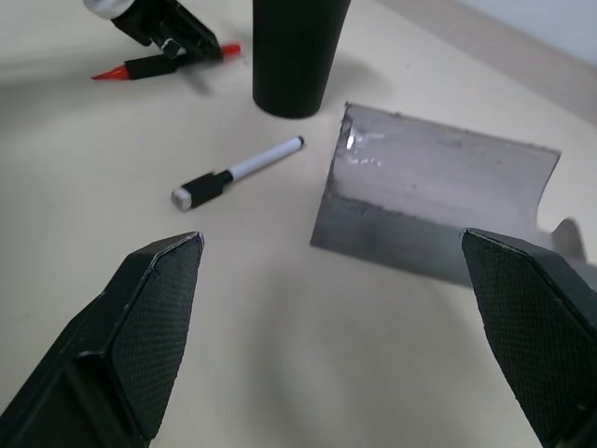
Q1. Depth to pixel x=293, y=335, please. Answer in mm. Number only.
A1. 172

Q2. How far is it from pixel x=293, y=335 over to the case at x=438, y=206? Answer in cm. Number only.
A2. 14.2

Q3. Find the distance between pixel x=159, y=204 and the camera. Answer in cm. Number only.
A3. 22.0

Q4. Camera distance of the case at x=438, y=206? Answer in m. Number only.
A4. 0.252

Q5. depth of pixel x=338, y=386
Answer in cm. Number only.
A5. 15.8

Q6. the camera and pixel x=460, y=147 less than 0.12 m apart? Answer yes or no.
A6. No

